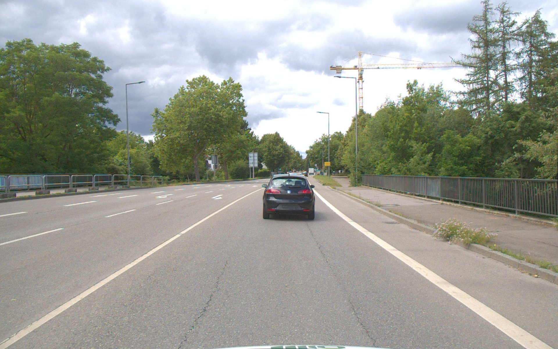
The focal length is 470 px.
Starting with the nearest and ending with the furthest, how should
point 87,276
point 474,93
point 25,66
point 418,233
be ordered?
1. point 87,276
2. point 418,233
3. point 25,66
4. point 474,93

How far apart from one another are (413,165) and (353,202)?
39.9 feet

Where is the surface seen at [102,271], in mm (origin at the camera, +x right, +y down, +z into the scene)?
(-2761, 1456, 7169)

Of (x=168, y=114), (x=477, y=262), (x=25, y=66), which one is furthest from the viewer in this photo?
(x=168, y=114)

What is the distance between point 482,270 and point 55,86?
118ft

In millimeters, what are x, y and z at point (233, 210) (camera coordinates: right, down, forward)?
(-1974, 1458, 18520)

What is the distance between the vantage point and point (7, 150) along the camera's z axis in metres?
31.9

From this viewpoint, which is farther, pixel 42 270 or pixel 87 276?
pixel 42 270

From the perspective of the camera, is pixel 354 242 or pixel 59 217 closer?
pixel 354 242

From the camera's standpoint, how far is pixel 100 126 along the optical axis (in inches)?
1380

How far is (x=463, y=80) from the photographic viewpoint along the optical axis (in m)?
39.6

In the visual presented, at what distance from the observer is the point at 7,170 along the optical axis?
33.6 metres

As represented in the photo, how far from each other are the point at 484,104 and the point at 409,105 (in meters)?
6.21

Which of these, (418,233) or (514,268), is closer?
(514,268)

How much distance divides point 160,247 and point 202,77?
60432 millimetres

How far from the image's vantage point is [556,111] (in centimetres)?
1415

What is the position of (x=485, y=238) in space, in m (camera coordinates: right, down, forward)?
(4.13, 1.31, 9.60)

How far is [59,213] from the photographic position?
53.2 feet

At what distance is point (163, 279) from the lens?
6634 millimetres

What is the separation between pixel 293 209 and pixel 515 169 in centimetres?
2452

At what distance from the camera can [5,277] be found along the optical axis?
266 inches

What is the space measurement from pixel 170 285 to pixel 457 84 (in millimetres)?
37783

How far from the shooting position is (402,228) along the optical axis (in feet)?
43.3
